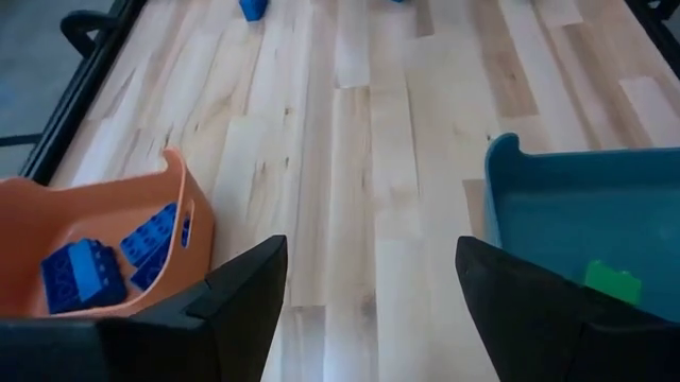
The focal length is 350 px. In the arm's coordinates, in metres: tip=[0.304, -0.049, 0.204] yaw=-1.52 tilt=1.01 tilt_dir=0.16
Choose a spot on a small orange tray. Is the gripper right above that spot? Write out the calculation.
Small orange tray: pixel (106, 202)
Where the gripper would land: (400, 370)
Error right in the picture ≈ -0.291 m
Error up in the picture ≈ 0.160 m
Picture right, in the arm's axes = (cos(yaw), sin(yaw)) = (cos(-1.52), sin(-1.52)) = (0.051, -0.999)
Picture up, in the arm's axes = (-sin(yaw), cos(yaw)) = (0.999, 0.051)
Move = error right × picture right + error up × picture up = -0.291 × (0.051, -0.999) + 0.160 × (0.999, 0.051) = (0.145, 0.299) m
Target = tip + move = (0.304, -0.049) + (0.145, 0.299) = (0.449, 0.250) m
Distance to move = √(0.145² + 0.299²) = 0.332 m
Lined up (within 0.02 m)? 0.332 ≥ 0.02, so no
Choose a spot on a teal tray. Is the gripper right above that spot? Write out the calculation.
Teal tray: pixel (553, 180)
Where the gripper would land: (400, 370)
Error right in the picture ≈ 0.147 m
Error up in the picture ≈ 0.140 m
Picture right, in the arm's axes = (cos(yaw), sin(yaw)) = (cos(-1.52), sin(-1.52)) = (0.051, -0.999)
Picture up, in the arm's axes = (-sin(yaw), cos(yaw)) = (0.999, 0.051)
Move = error right × picture right + error up × picture up = 0.147 × (0.051, -0.999) + 0.140 × (0.999, 0.051) = (0.147, -0.140) m
Target = tip + move = (0.304, -0.049) + (0.147, -0.140) = (0.451, -0.189) m
Distance to move = √(0.147² + (-0.140)²) = 0.203 m
Lined up (within 0.02 m)? 0.203 ≥ 0.02, so no
